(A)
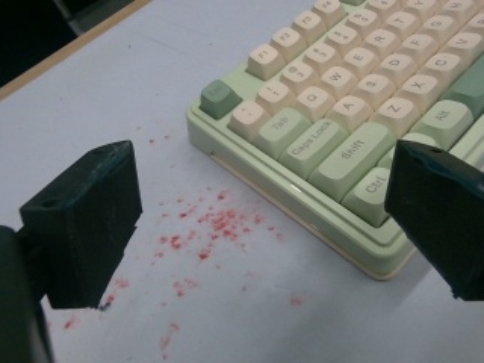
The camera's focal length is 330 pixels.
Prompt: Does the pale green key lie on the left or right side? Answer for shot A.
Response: Right.

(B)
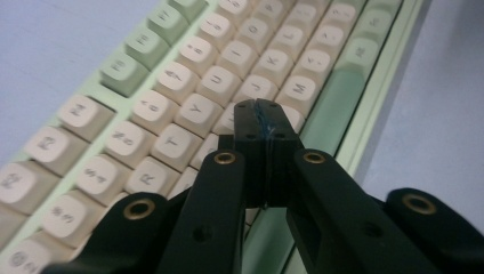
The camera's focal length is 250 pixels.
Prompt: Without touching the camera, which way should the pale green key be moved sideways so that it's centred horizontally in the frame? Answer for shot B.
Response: Right.

